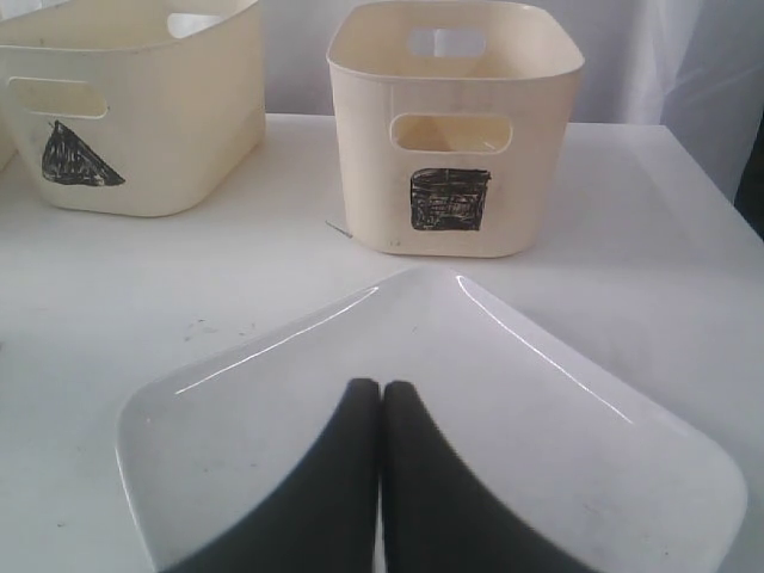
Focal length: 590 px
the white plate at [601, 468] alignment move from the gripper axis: 0.115 m right; 0.134 m down
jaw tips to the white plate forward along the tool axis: 0.144 m
